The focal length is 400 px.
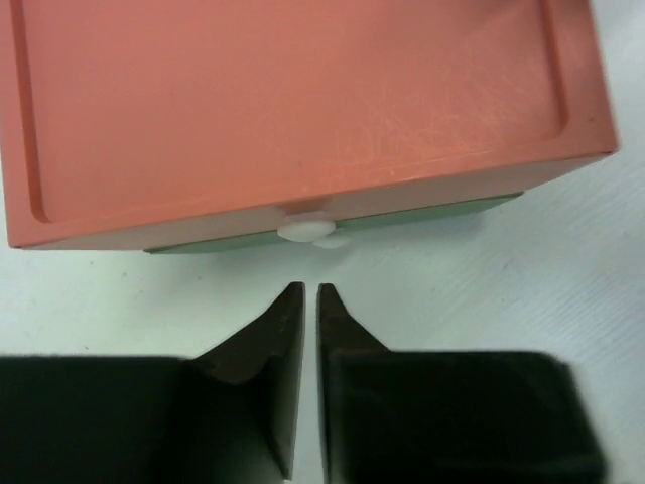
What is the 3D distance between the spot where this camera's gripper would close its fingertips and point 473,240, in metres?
0.14

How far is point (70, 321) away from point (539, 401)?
1.067ft

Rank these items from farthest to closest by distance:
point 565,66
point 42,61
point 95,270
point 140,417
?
point 95,270 > point 42,61 > point 565,66 > point 140,417

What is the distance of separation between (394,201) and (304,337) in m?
0.06

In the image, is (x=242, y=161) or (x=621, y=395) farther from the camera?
(x=621, y=395)

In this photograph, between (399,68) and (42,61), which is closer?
(399,68)

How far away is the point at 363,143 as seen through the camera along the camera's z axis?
11.2 centimetres

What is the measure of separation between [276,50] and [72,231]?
0.280ft

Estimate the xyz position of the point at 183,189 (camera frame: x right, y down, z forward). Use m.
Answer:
(-0.043, -0.018, 0.120)

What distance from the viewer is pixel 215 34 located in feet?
0.40

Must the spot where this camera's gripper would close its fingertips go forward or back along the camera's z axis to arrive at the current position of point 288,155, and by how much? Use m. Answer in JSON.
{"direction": "back", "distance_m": 0.034}

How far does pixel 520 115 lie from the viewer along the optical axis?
0.348 ft

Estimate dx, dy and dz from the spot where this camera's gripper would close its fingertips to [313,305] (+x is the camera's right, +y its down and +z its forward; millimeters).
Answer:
(-1, 21, 107)

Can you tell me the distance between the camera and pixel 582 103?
0.10 m

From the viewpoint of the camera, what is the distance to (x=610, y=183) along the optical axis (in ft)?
0.78

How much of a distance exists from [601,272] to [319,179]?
0.21 m

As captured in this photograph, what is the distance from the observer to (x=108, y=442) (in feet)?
0.10

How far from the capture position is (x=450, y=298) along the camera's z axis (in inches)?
9.68

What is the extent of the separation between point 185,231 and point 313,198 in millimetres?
58

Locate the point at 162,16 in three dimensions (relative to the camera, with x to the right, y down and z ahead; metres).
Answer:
(-0.052, -0.074, 0.125)

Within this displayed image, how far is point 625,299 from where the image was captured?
232mm

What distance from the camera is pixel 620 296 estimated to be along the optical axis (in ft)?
0.76

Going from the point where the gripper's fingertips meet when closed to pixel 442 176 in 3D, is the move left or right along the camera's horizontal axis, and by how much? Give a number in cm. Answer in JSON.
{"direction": "right", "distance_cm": 3.8}

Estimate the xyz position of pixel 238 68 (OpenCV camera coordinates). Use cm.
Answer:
(-2.6, -5.5, 11.9)

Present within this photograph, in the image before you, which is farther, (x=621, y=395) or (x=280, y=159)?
(x=621, y=395)

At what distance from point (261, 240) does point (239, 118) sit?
150mm

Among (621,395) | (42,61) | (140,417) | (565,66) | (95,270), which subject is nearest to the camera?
(140,417)
